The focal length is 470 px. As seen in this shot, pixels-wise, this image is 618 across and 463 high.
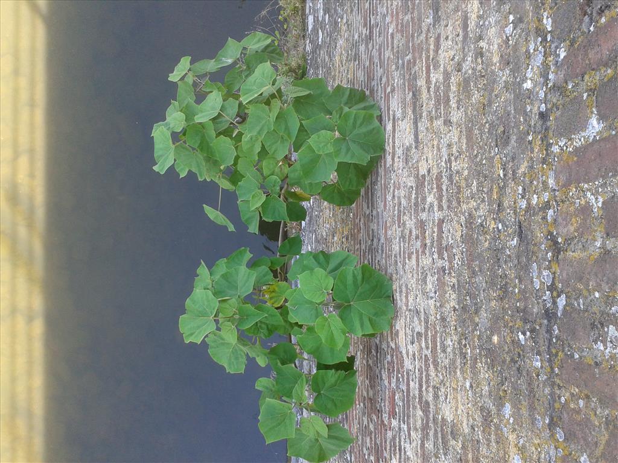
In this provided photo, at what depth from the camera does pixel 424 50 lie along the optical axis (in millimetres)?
1686

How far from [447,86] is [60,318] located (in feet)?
12.4

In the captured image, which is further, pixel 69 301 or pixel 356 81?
pixel 69 301

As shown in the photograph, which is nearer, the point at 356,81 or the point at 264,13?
the point at 356,81

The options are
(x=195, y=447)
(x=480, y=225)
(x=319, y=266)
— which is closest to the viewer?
(x=480, y=225)

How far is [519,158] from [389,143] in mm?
903

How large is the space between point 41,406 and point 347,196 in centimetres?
339

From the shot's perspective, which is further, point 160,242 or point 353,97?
point 160,242

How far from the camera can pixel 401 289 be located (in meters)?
1.88

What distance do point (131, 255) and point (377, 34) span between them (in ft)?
9.29

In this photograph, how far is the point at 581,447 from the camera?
3.10 ft

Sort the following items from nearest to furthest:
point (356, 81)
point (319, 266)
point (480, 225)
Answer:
1. point (480, 225)
2. point (319, 266)
3. point (356, 81)

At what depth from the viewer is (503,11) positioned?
1.20 meters

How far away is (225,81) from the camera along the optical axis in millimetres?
2594

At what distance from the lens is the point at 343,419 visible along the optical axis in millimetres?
2643

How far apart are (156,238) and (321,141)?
2.49 meters

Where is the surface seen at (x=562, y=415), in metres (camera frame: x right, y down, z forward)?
(0.54, 0.40, 1.00)

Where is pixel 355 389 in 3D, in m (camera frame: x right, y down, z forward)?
(0.21, 0.71, 2.11)

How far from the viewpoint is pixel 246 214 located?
2518mm

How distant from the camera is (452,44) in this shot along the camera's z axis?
1470mm

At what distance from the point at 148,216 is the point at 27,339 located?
1.46m

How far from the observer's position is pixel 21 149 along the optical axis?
4.02m

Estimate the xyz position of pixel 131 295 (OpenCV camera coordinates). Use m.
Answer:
(-1.52, 0.55, 4.00)
